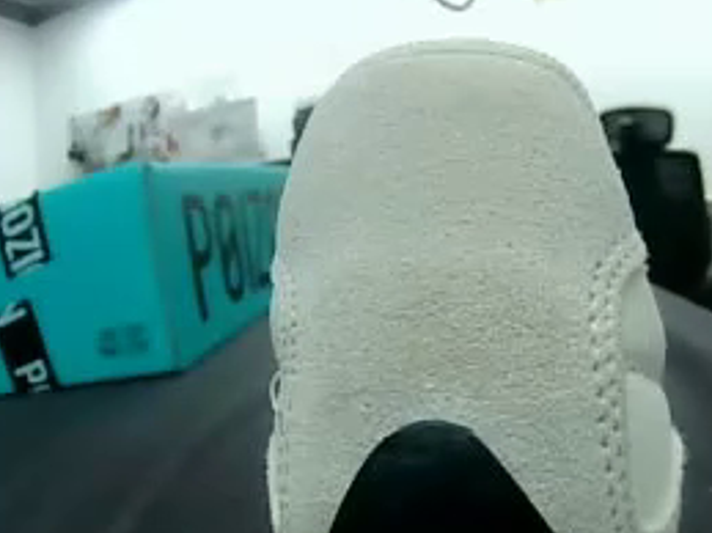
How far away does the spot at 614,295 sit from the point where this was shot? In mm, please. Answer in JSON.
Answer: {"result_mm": 85}
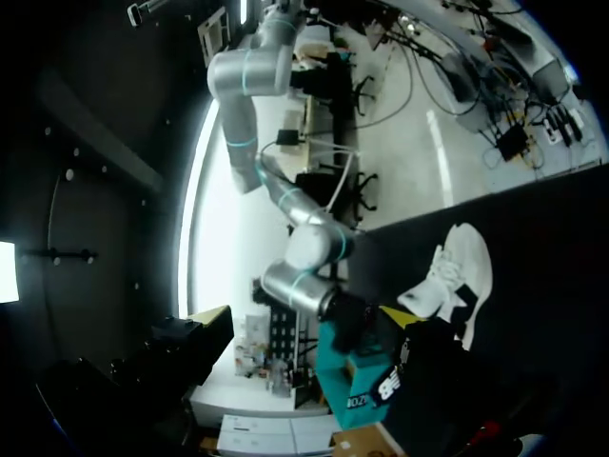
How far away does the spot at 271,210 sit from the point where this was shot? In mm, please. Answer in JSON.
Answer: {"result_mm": 3206}
